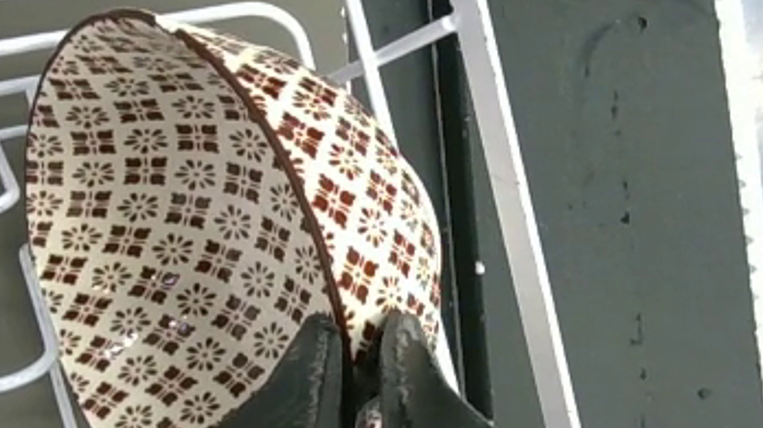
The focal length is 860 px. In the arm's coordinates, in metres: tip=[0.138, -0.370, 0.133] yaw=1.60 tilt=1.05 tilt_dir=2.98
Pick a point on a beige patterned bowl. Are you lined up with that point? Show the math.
Beige patterned bowl: at (220, 198)
Where the gripper would land if lowered vertically: (360, 337)
Offset right in the picture ≈ -0.017 m
Offset up in the picture ≈ 0.035 m
Picture right, in the arm's axes = (cos(yaw), sin(yaw)) = (cos(1.60), sin(1.60)) = (-0.029, 1.000)
Picture up, in the arm's axes = (-sin(yaw), cos(yaw)) = (-1.000, -0.029)
Move = offset right × picture right + offset up × picture up = -0.017 × (-0.029, 1.000) + 0.035 × (-1.000, -0.029) = (-0.035, -0.018) m
New position = tip + move = (0.138, -0.370) + (-0.035, -0.018) = (0.103, -0.388) m
Length of the move = √((-0.035)² + (-0.018)²) = 0.039 m
Lined up (within 0.02 m)? 0.039 ≥ 0.02, so no
